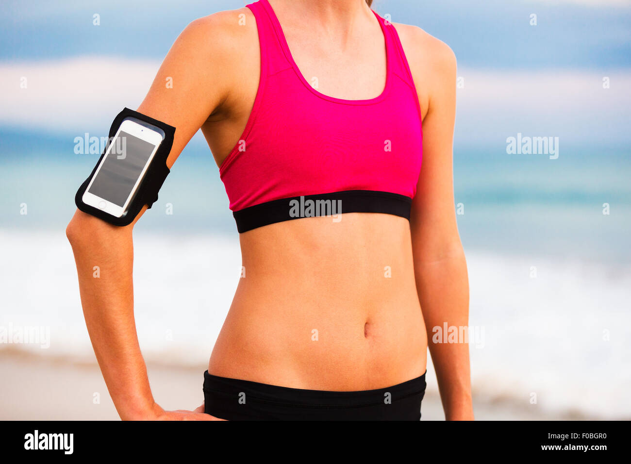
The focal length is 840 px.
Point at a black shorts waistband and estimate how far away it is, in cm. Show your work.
Location: (309, 395)
Edge pixels: (204, 389), (423, 391)
Apparent size = √((423 - 204)² + (391 - 389)²) = 219 px
Actual size ≈ 30.2 cm
Depth = focal length · actual size / apparent size = 840 · 30.2 / 219 = 115.8 cm
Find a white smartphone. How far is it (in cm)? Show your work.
Location: (122, 168)
Edge pixels: (100, 209), (145, 127)
Apparent size = √((145 - 100)² + (209 - 127)²) = 94 px
Actual size ≈ 12.5 cm
Depth = focal length · actual size / apparent size = 840 · 12.5 / 94 = 111.7 cm
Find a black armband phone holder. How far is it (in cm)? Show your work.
Location: (149, 177)
Edge pixels: (108, 222), (160, 122)
Apparent size = √((160 - 108)² + (222 - 122)²) = 113 px
Actual size ≈ 15.1 cm
Depth = focal length · actual size / apparent size = 840 · 15.1 / 113 = 112.2 cm
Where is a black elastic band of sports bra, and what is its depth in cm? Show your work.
Location: (322, 207)
Edge pixels: (233, 215), (411, 199)
Apparent size = √((411 - 233)² + (215 - 199)²) = 179 px
Actual size ≈ 25.1 cm
Depth = focal length · actual size / apparent size = 840 · 25.1 / 179 = 117.8 cm
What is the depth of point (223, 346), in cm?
118.8
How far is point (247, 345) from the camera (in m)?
1.16
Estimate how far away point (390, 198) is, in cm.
121.6
